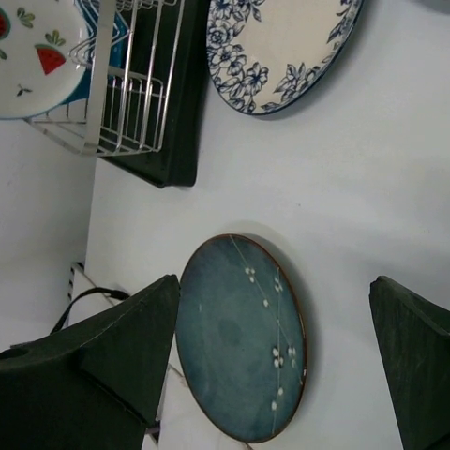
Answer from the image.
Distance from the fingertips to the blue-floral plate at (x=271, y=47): 12.0 in.
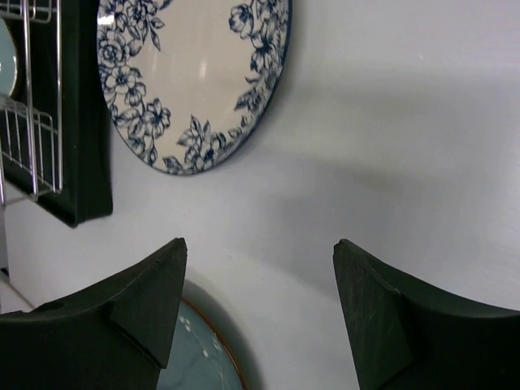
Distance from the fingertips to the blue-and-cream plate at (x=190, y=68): 7.3 in.
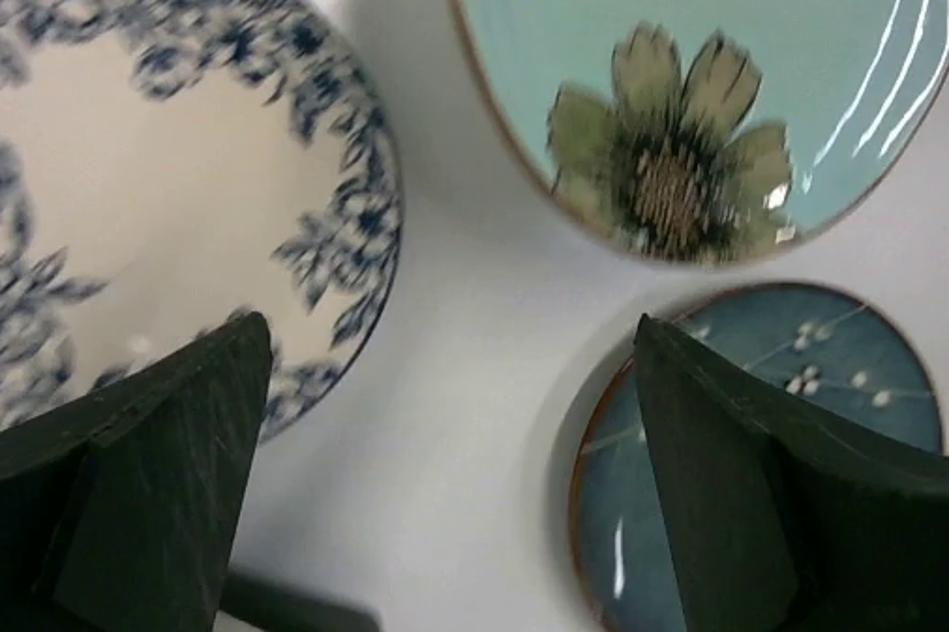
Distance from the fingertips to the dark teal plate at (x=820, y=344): 11.4 in.
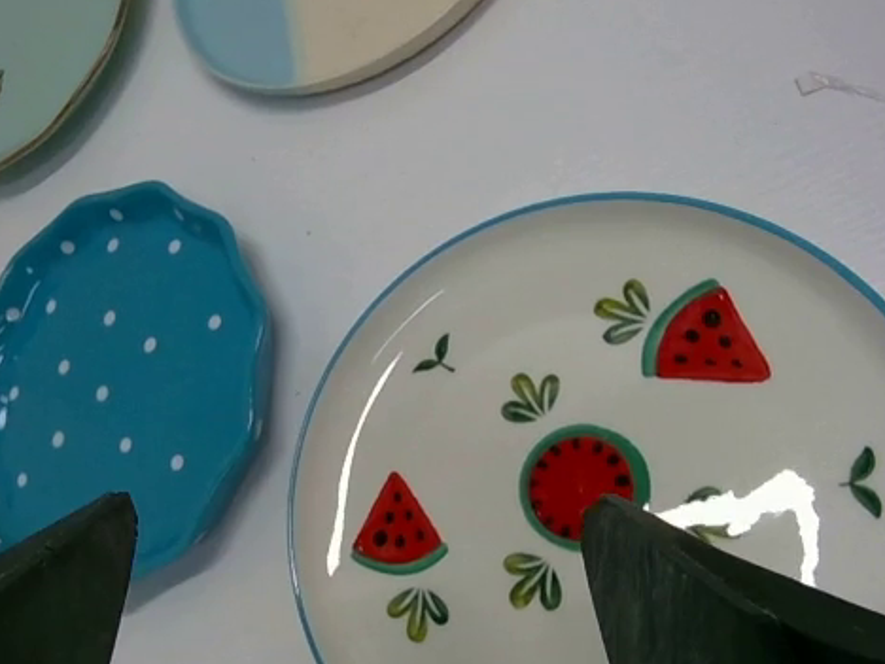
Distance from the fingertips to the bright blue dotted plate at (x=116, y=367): 9.4 in.
